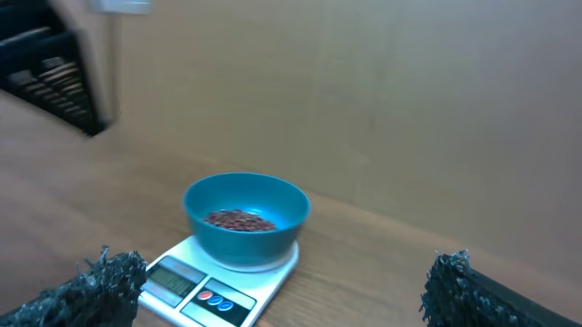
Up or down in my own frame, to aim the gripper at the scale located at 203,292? Down.
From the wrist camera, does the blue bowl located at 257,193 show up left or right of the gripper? Left.
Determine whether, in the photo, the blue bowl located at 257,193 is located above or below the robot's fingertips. Above.
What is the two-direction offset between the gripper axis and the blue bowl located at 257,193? Left by 0.05 m, down by 0.17 m.
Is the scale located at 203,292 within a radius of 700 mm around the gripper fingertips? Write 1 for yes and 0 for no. 1
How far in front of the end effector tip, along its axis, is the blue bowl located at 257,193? Approx. 0.34 m.
